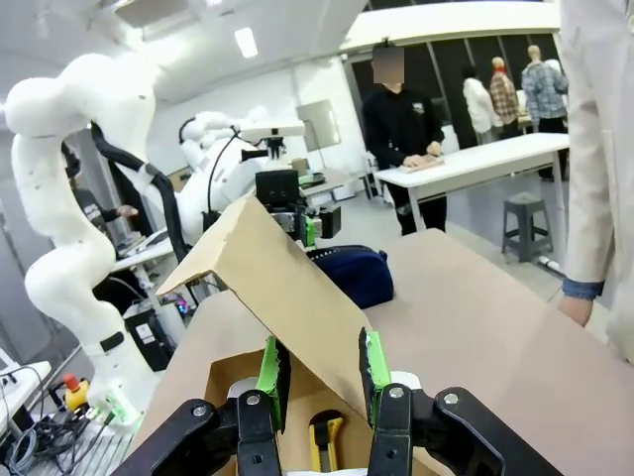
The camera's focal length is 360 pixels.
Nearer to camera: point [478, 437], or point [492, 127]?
Point [478, 437] is in front.
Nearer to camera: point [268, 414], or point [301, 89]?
Point [268, 414] is in front.
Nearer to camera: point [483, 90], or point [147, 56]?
Point [147, 56] is in front.
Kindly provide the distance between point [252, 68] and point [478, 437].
It's about 5.68 metres.
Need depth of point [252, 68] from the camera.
4.95 metres.
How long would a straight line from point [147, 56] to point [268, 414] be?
roughly 3.92 metres
